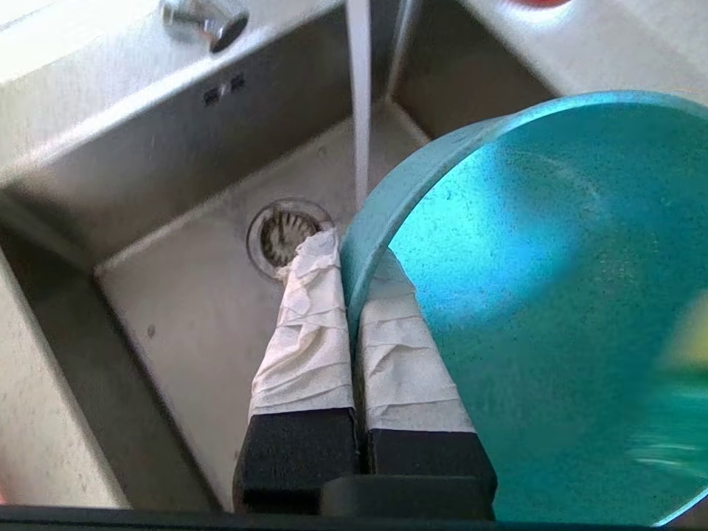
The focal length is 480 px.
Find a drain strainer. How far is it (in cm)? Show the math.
Location: (291, 220)
Endpoints: (252, 260), (312, 203)
Span in pixels = √((312 - 252)² + (260 - 203)²) = 83 px
Physical span ≈ 11.0 cm
Distance from the camera = focal length · physical span / span in pixels = 480 · 11.0 / 83 = 63.6 cm
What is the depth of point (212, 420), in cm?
54.5
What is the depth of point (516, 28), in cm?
48.8
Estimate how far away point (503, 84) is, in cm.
50.3
